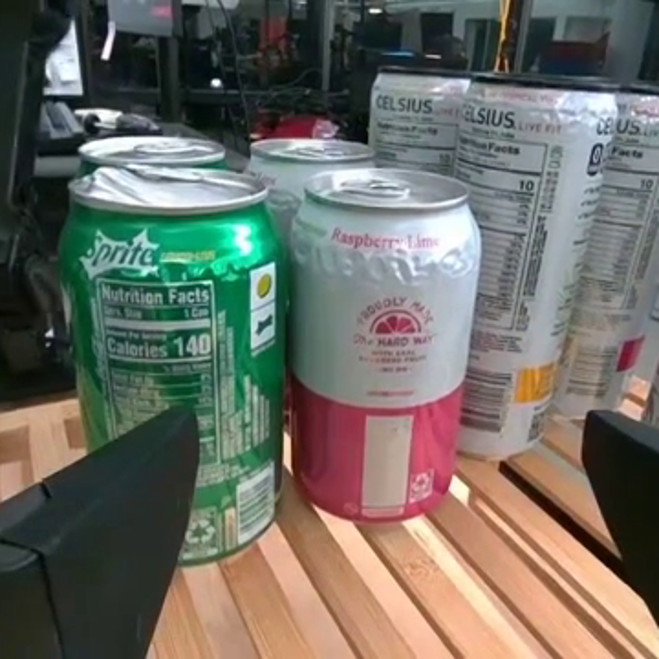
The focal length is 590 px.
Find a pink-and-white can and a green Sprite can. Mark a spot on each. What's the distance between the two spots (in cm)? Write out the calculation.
Pink-and-white can: at (381, 339), depth ≈ 18.4 cm
Green Sprite can: at (172, 357), depth ≈ 16.0 cm
Offset in the image plane ≈ 5.8 cm
Depth offset = 18.4 - 16.0 = 2.4 cm
Distance = √(offset in the image plane² + depth offset²) = √(5.8² + 2.4²) = 6.3 cm
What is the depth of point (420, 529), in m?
0.224
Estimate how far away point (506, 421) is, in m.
0.252
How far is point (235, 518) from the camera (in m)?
0.191
